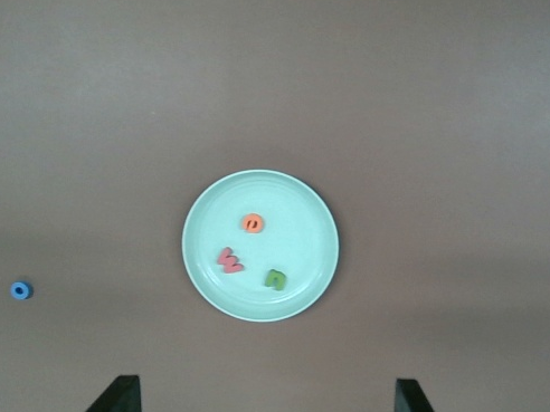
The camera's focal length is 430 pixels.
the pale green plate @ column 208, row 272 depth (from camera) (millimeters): 574
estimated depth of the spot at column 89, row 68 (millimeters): 563
